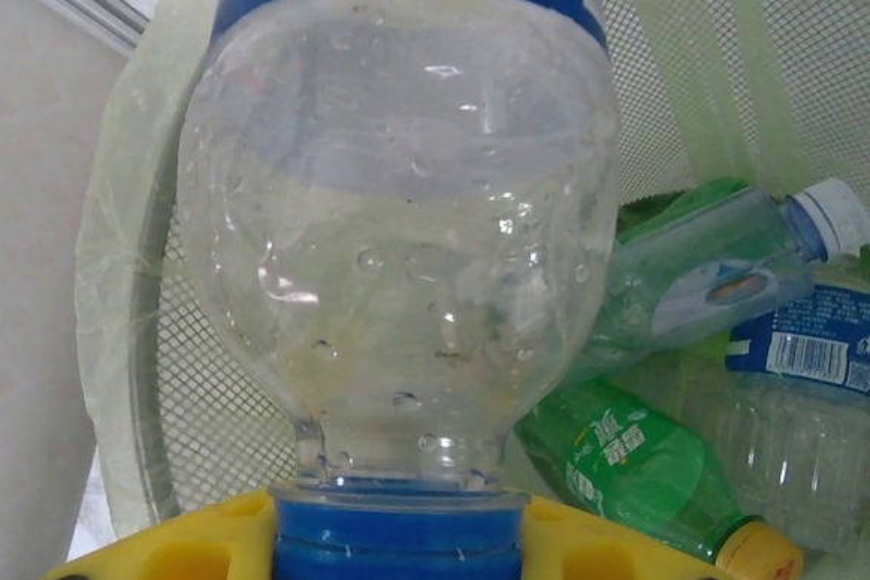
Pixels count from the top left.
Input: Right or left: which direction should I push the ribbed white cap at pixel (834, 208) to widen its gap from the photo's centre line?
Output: right
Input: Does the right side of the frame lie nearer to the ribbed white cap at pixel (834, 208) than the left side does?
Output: yes
